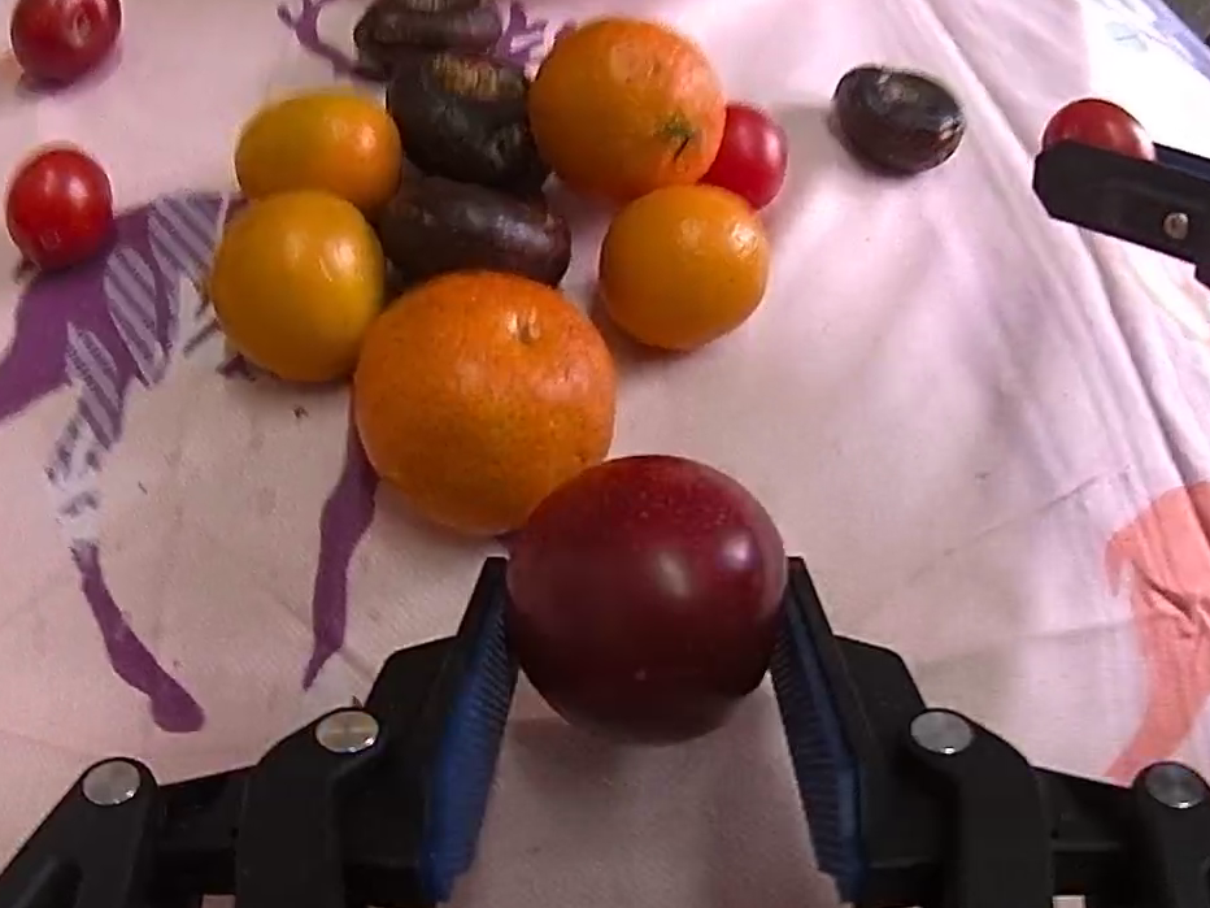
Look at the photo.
With pixel rows counted downward from the top edge, which has the smaller row number, the red cherry tomato at [57, 207] or the dark red fruit at [649, 570]? Format: JSON
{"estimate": "the red cherry tomato"}
Suppose the red cherry tomato at [57, 207] and the dark red fruit at [649, 570] were shifted, keeping their distances from the camera, so it looked straight through both. Which would be at the back, the red cherry tomato at [57, 207] or the dark red fruit at [649, 570]? Format: JSON
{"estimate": "the red cherry tomato"}
Imagine looking back at the camera from the far side of the scene. Would the large orange at [483, 394] be on your right or left compared to the red cherry tomato at [57, 207]? Format: JSON
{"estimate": "left"}
Would pushing the red cherry tomato at [57, 207] toward the large orange at [483, 394] send it rightward in this image? Format: JSON
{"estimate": "yes"}
